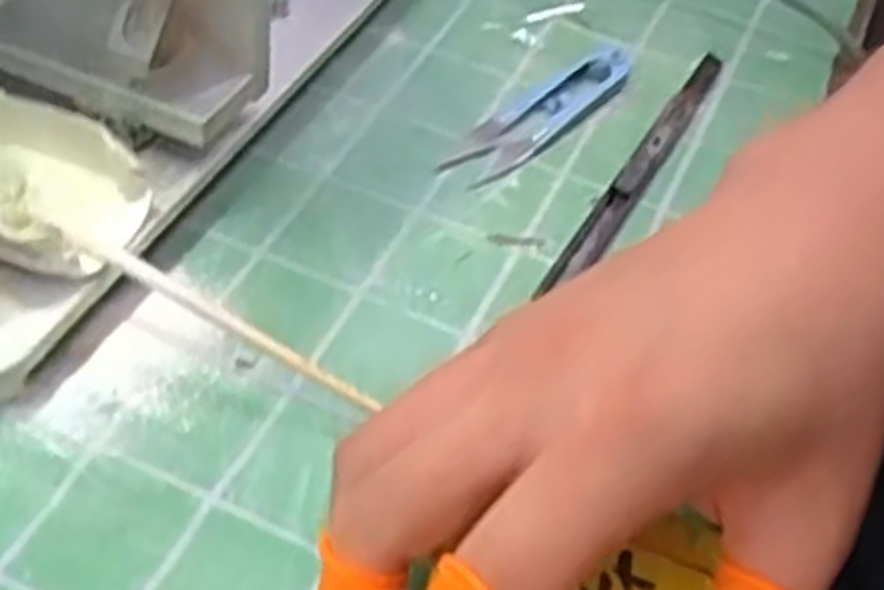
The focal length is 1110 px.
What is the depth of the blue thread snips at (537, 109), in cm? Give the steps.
Edge pixels: (444, 172), (619, 49)
True size ≈ 8.4 cm
Size in the image = √((619 - 444)² + (172 - 49)²) = 214 px
Distance from the camera = focal length · true size / size in the image = 1110 · 8.4 / 214 = 43.6 cm
